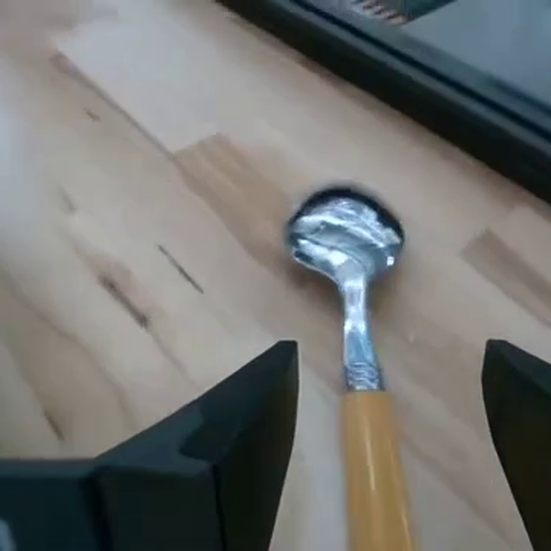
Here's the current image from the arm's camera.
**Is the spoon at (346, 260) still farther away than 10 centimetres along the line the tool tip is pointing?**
nope

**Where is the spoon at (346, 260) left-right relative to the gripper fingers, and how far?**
left by 1.0 centimetres

